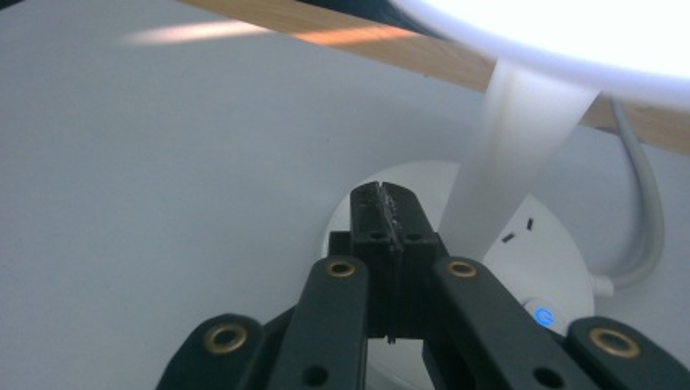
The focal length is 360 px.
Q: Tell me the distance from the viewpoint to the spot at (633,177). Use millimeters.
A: Roughly 221 millimeters
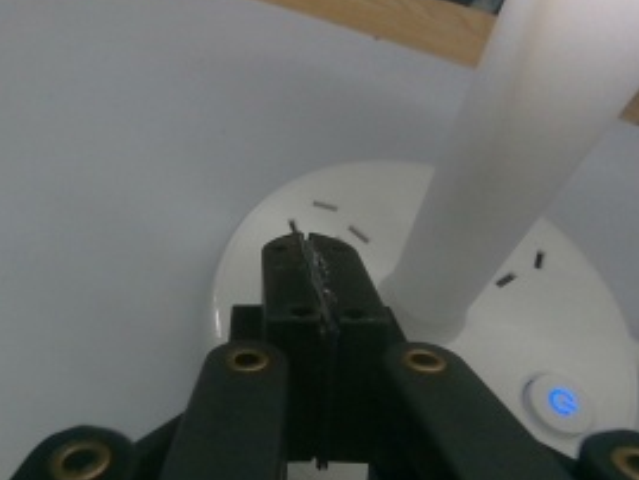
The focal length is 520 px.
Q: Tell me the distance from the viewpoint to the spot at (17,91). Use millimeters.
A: Roughly 219 millimeters
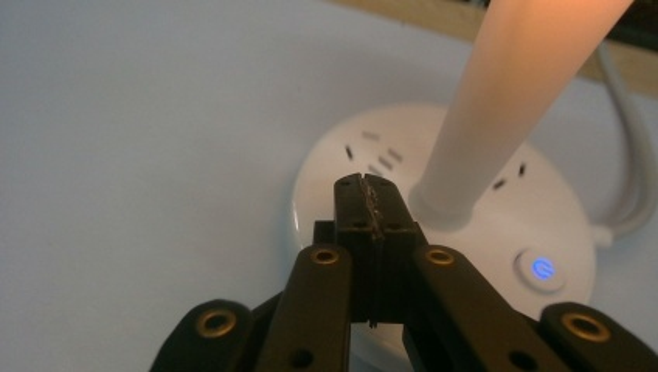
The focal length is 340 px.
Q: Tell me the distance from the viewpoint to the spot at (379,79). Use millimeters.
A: Roughly 217 millimeters
